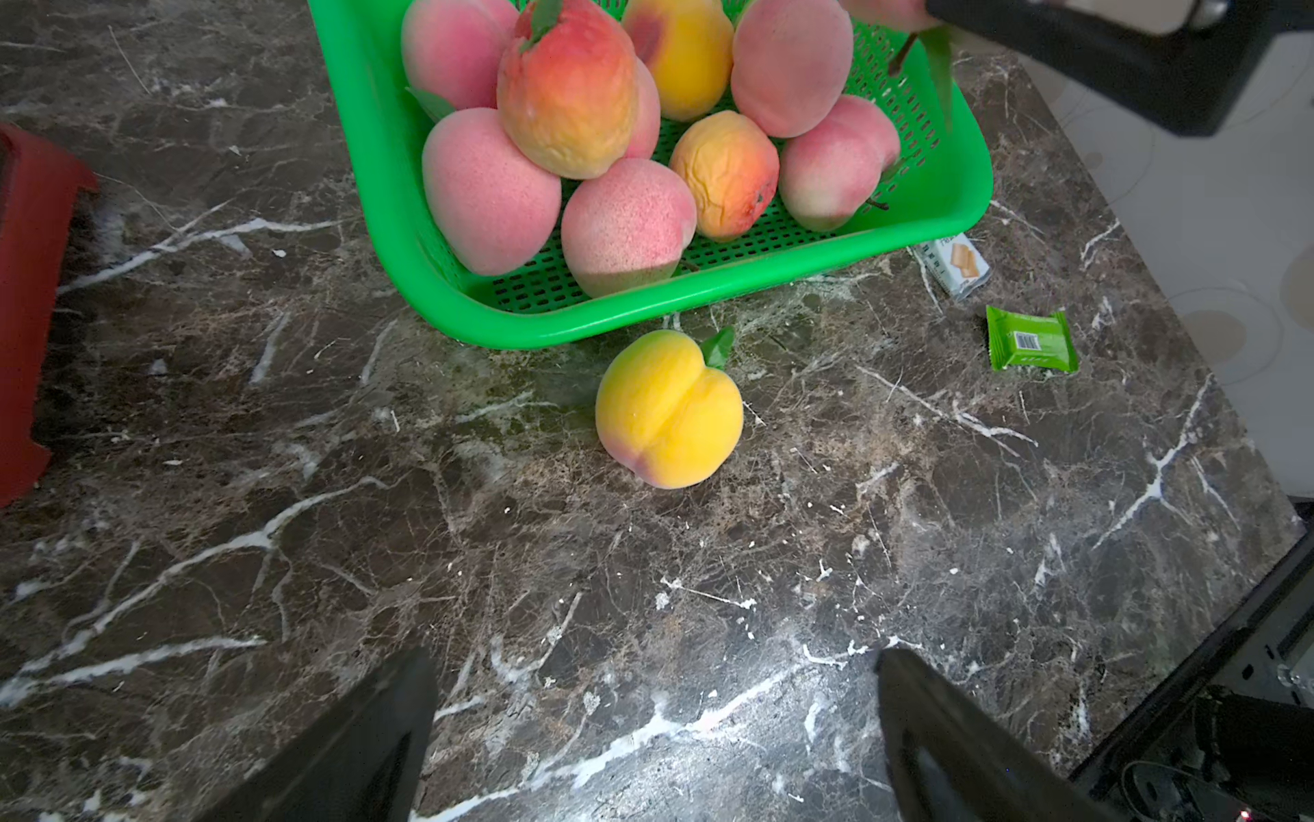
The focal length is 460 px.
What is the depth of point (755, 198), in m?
0.30
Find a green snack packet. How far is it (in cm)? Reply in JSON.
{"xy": [1028, 340], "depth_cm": 38.7}
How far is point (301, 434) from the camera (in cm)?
25.3
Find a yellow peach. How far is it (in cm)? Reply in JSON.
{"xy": [668, 401], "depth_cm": 23.3}
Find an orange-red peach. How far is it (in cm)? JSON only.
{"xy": [568, 90], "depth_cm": 19.6}
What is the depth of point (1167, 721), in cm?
33.7
